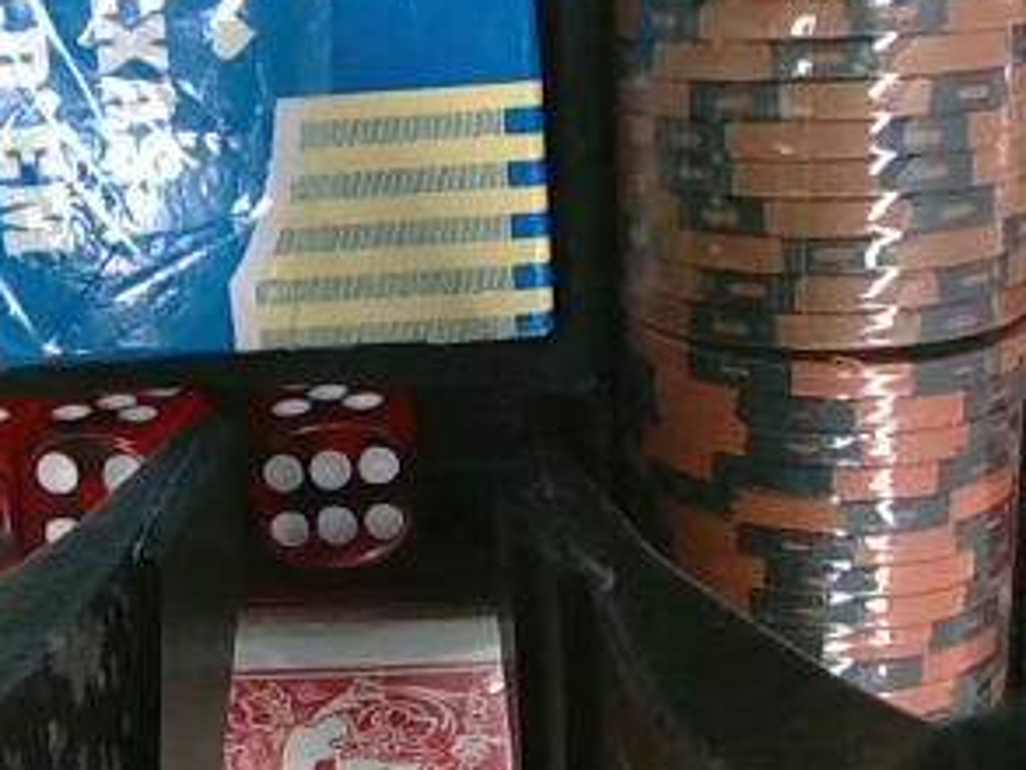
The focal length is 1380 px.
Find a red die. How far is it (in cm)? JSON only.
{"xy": [334, 442], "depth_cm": 14.5}
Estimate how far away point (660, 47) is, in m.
0.123
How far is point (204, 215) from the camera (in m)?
0.137
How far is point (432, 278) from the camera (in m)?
0.138
